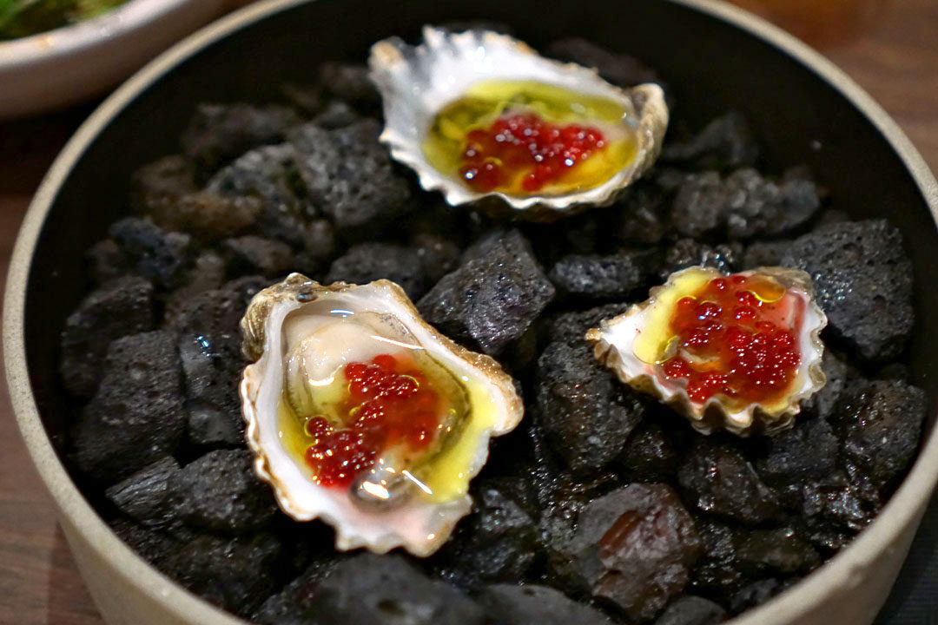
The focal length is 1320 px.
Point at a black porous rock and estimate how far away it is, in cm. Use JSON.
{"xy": [132, 410], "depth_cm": 30.8}
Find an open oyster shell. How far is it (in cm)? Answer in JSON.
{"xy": [498, 60], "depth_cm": 37.6}
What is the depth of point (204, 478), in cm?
29.6
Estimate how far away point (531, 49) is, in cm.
37.8
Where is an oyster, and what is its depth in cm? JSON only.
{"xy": [531, 116], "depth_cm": 36.4}
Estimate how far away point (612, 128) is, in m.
0.363
